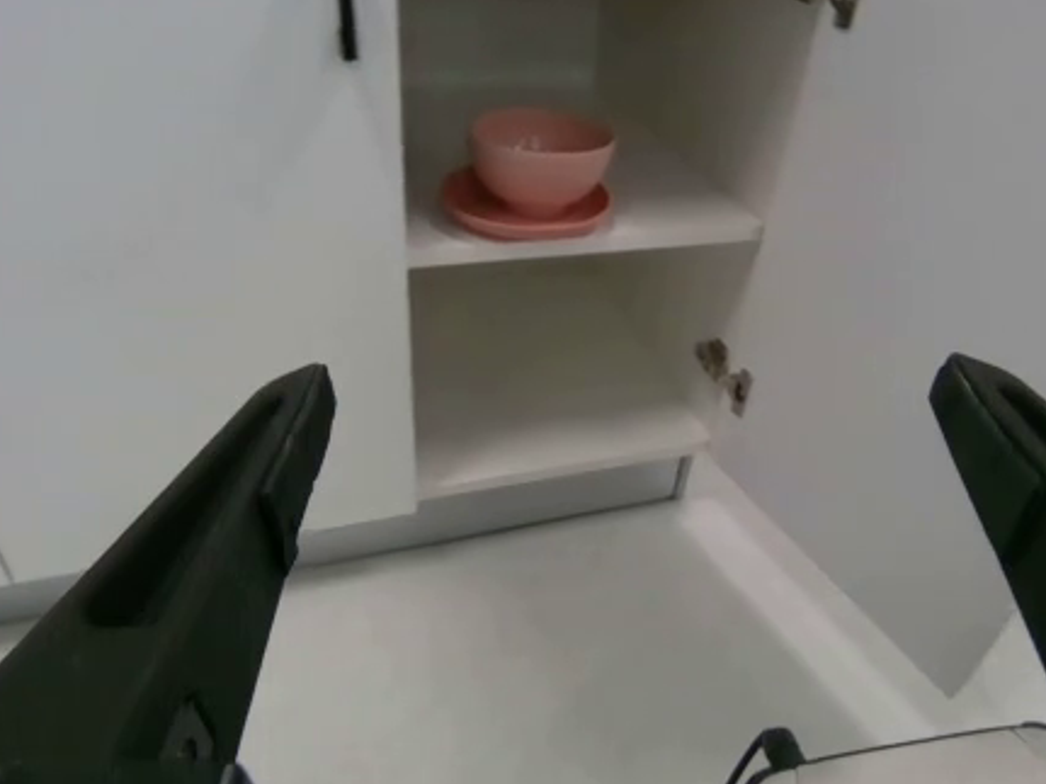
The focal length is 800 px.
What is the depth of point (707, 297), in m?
0.954
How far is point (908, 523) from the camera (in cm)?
75.6
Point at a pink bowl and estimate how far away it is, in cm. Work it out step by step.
Pixel: (527, 166)
Edge pixels: (472, 146), (601, 178)
Size in pixels = sqrt((601 - 472)^2 + (178 - 146)^2) = 133 px
Physical size: about 12.6 cm
Distance from the camera = focal length * physical size / size in pixels = 800 * 12.6 / 133 = 75.8 cm
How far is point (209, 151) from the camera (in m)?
0.601
